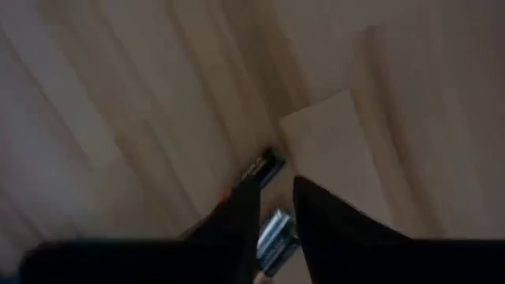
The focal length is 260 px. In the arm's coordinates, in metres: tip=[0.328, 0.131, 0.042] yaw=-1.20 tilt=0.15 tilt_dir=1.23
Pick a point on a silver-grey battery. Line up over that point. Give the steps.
Silver-grey battery: pixel (278, 241)
Spot straight below the gripper: (280, 160)
Gap right in the picture ≈ -0.001 m
Gap up in the picture ≈ -0.054 m
Picture right, in the arm's axes = (cos(yaw), sin(yaw)) = (cos(-1.20), sin(-1.20)) = (0.362, -0.932)
Picture up, in the arm's axes = (-sin(yaw), cos(yaw)) = (0.932, 0.362)
Move = gap right × picture right + gap up × picture up = -0.001 × (0.362, -0.932) + (-0.054) × (0.932, 0.362) = (-0.051, -0.019) m
Target = tip + move = (0.328, 0.131) + (-0.051, -0.019) = (0.277, 0.112) m
Length of the move = √((-0.051)² + (-0.019)²) = 0.054 m
Lined up to begin with (within 0.02 m)? 0.054 ≥ 0.02, so no
